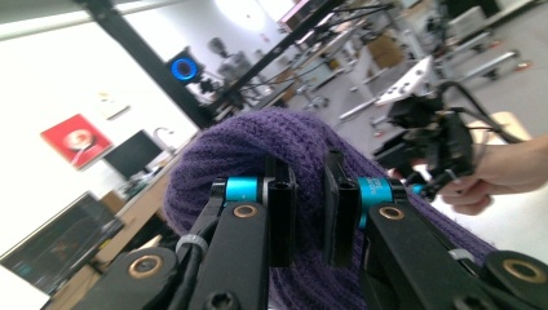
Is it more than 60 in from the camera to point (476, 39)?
Yes
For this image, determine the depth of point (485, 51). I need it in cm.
240.0 cm
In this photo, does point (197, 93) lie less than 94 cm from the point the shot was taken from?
No
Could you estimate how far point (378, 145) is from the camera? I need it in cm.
210.8 cm
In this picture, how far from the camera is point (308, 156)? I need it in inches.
4.3 in
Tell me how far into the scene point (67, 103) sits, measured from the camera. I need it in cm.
310.9 cm
